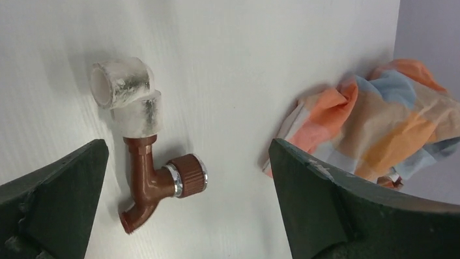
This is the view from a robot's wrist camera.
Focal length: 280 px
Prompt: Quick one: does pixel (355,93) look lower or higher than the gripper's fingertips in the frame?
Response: Higher.

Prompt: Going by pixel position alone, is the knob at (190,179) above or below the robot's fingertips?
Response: Below.

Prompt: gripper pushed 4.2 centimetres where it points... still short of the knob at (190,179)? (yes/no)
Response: No.

